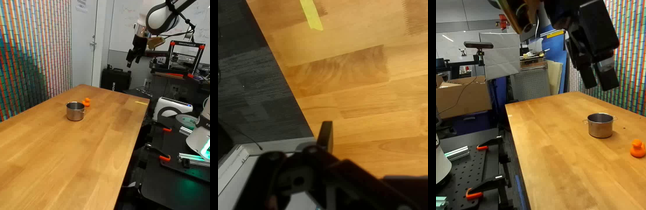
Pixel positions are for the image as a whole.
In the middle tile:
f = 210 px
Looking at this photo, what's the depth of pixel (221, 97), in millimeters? About 1673 mm
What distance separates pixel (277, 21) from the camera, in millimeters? About 422 mm
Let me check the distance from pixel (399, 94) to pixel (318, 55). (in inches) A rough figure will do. About 7 in
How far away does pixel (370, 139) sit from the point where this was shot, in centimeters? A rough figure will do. About 52 cm
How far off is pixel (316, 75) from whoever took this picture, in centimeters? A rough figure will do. About 46 cm
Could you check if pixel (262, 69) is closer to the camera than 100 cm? No
